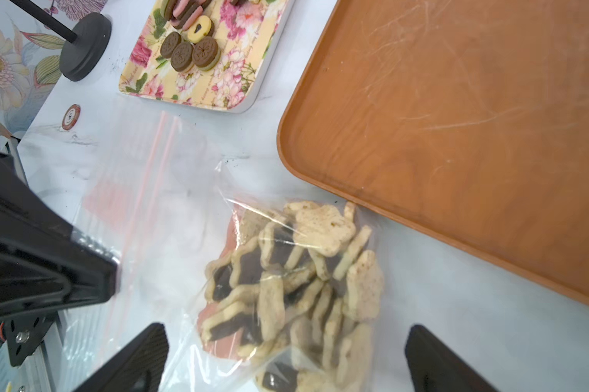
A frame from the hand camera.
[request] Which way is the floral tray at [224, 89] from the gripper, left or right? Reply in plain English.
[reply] For the floral tray at [224, 89], it's left.
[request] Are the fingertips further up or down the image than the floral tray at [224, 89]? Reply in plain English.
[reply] The fingertips are further down in the image.
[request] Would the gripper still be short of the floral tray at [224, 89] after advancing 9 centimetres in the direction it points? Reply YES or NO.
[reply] YES
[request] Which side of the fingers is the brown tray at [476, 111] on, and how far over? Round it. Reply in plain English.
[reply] From here, 10 centimetres right.
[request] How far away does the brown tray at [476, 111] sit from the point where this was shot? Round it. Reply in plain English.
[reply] The brown tray at [476, 111] sits about 14 centimetres away.
